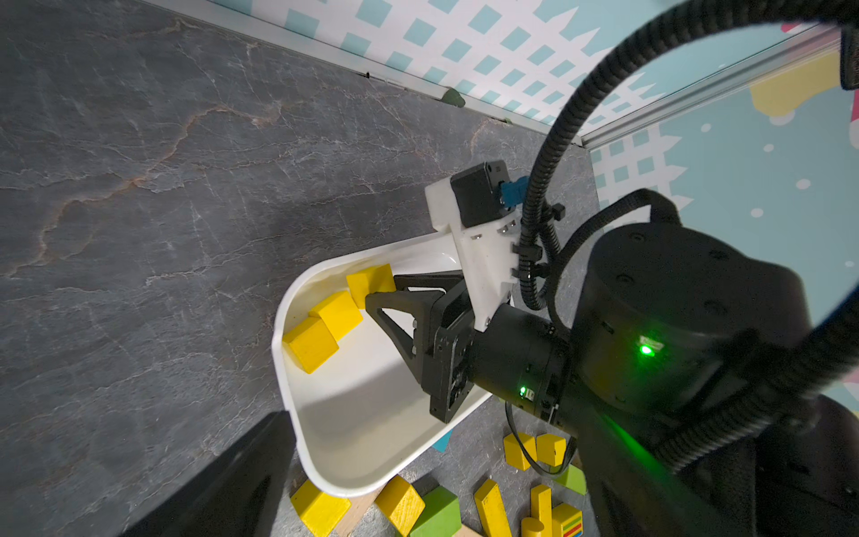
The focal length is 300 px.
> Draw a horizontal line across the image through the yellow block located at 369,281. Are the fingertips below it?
Yes.
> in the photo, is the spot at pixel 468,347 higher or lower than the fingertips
In the photo, the spot at pixel 468,347 appears higher than the fingertips.
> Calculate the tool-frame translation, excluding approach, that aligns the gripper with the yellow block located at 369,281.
The gripper should go 5.2 cm left and 3.5 cm down.
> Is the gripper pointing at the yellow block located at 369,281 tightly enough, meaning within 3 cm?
No.
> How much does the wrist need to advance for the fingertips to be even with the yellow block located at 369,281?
Looks like 14.7 cm.
